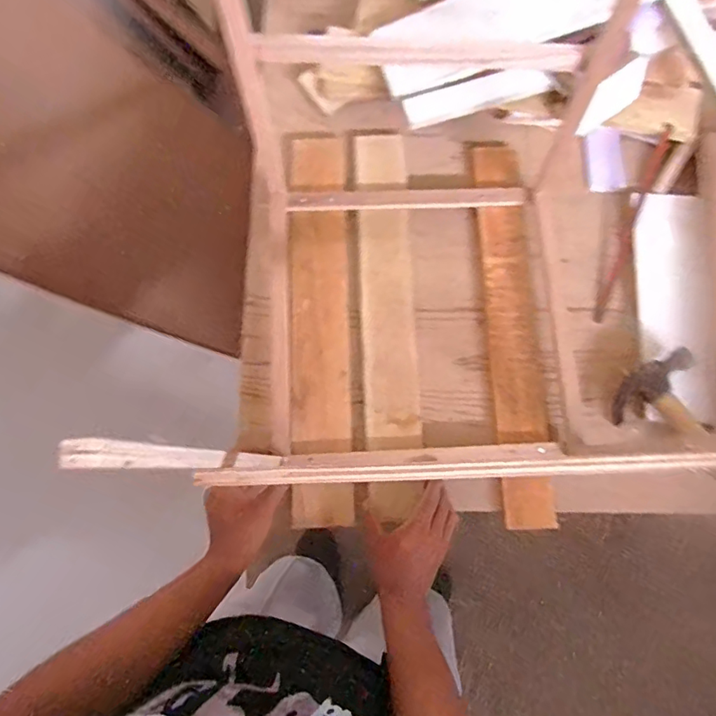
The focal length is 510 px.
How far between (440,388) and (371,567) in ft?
0.829

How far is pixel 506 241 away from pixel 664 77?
0.326m

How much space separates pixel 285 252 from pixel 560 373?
0.410 metres

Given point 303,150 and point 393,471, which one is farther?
point 303,150

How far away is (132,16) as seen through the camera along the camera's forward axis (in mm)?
1435

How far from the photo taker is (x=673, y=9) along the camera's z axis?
2.283 feet

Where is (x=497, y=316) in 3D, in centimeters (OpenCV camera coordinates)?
(19.7, -5.7, 71.6)

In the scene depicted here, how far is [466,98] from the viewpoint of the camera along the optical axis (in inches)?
28.90

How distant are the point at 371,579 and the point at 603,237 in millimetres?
583

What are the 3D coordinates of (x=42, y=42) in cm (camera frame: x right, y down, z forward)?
(-78.3, -78.2, 135.5)

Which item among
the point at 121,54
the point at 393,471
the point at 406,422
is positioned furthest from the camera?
the point at 121,54

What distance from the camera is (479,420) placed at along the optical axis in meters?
0.675

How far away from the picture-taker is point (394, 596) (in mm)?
601

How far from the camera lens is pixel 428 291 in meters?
0.729

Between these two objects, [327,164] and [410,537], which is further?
[327,164]

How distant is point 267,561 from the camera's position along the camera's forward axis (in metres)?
0.619

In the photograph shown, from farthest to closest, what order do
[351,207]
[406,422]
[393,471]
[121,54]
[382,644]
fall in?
1. [121,54]
2. [351,207]
3. [406,422]
4. [382,644]
5. [393,471]

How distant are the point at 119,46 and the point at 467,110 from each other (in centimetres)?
115.4

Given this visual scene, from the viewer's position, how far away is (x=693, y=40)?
68.4 cm

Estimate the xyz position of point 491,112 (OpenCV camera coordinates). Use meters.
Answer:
(0.198, -0.359, 0.774)

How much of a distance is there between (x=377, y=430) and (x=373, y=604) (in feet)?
0.714

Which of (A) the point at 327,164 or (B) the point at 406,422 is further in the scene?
(A) the point at 327,164

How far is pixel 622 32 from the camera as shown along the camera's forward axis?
700mm
